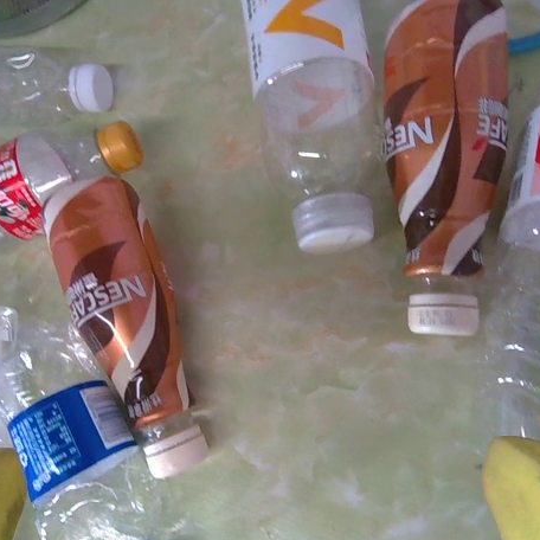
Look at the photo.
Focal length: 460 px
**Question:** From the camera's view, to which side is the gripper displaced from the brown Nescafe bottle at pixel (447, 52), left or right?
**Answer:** left

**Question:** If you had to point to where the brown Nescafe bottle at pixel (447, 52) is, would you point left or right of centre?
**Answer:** right

